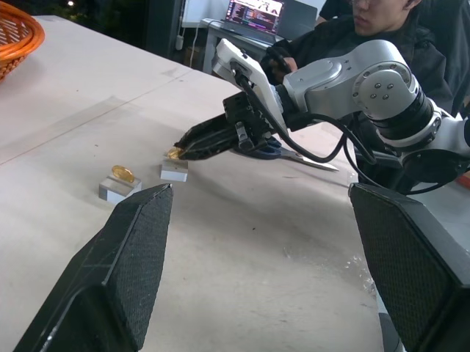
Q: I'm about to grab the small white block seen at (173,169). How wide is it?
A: It measures about 0.028 meters.
